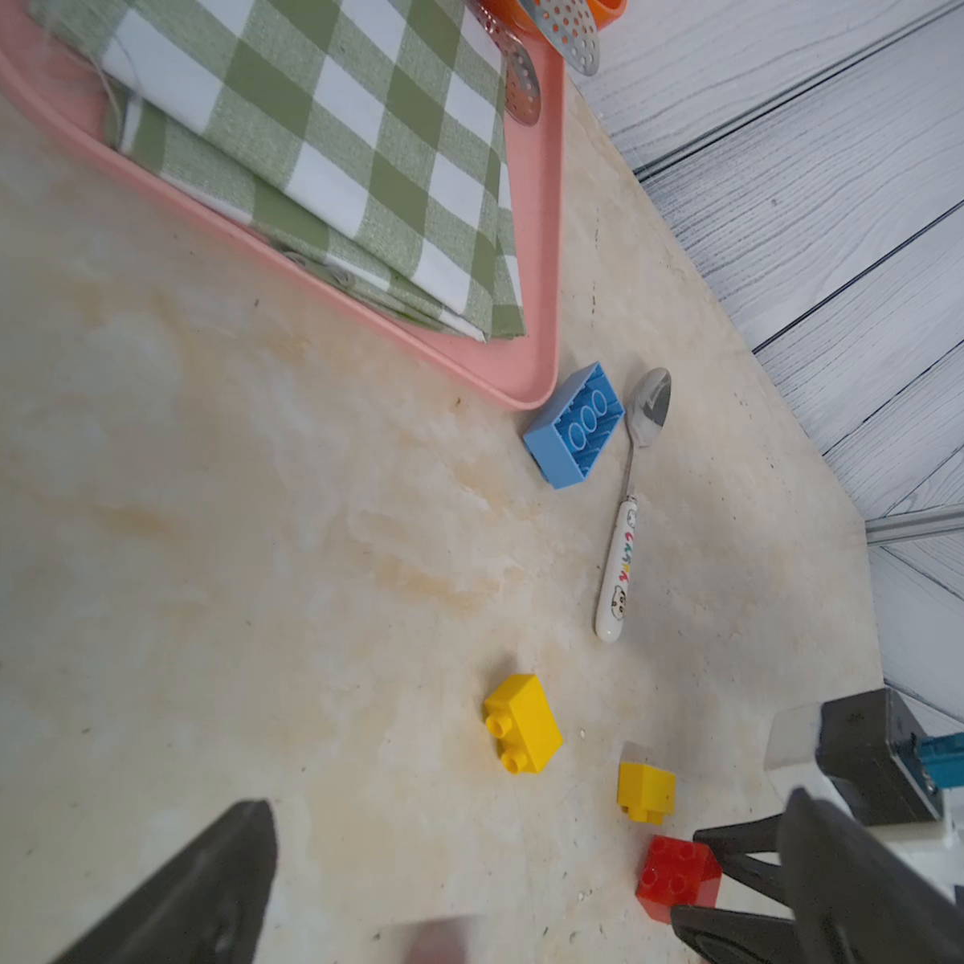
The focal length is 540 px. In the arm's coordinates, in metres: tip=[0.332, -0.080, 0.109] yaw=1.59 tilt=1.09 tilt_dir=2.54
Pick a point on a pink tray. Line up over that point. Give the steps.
Pink tray: pixel (40, 71)
Going straight down, the gripper lands at: (266, 775)
Error right in the picture ≈ -0.089 m
Error up in the picture ≈ 0.168 m
Picture right, in the arm's axes = (cos(yaw), sin(yaw)) = (cos(1.59), sin(1.59)) = (-0.019, 1.000)
Picture up, in the arm's axes = (-sin(yaw), cos(yaw)) = (-1.000, -0.019)
Move = error right × picture right + error up × picture up = -0.089 × (-0.019, 1.000) + 0.168 × (-1.000, -0.019) = (-0.166, -0.092) m
Target = tip + move = (0.332, -0.080) + (-0.166, -0.092) = (0.166, -0.172) m
Distance to move = √((-0.166)² + (-0.092)²) = 0.190 m
Lined up already (within 0.02 m)? 0.190 ≥ 0.02, so no
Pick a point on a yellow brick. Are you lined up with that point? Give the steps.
Yellow brick: pixel (522, 720)
Going straight down, the gripper lands at: (266, 775)
Error right in the picture ≈ 0.094 m
Error up in the picture ≈ 0.013 m
Picture right, in the arm's axes = (cos(yaw), sin(yaw)) = (cos(1.59), sin(1.59)) = (-0.019, 1.000)
Picture up, in the arm's axes = (-sin(yaw), cos(yaw)) = (-1.000, -0.019)
Move = error right × picture right + error up × picture up = 0.094 × (-0.019, 1.000) + 0.013 × (-1.000, -0.019) = (-0.015, 0.094) m
Target = tip + move = (0.332, -0.080) + (-0.015, 0.094) = (0.317, 0.014) m
Distance to move = √((-0.015)² + 0.094²) = 0.095 m
Lined up (within 0.02 m)? 0.095 ≥ 0.02, so no
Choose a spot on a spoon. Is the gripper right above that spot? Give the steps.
Spoon: pixel (651, 396)
Going straight down, the gripper lands at: (266, 775)
Error right in the picture ≈ 0.214 m
Error up in the picture ≈ 0.199 m
Picture right, in the arm's axes = (cos(yaw), sin(yaw)) = (cos(1.59), sin(1.59)) = (-0.019, 1.000)
Picture up, in the arm's axes = (-sin(yaw), cos(yaw)) = (-1.000, -0.019)
Move = error right × picture right + error up × picture up = 0.214 × (-0.019, 1.000) + 0.199 × (-1.000, -0.019) = (-0.203, 0.210) m
Target = tip + move = (0.332, -0.080) + (-0.203, 0.210) = (0.129, 0.130) m
Distance to move = √((-0.203)² + 0.210²) = 0.292 m
Lined up (within 0.02 m)? 0.292 ≥ 0.02, so no
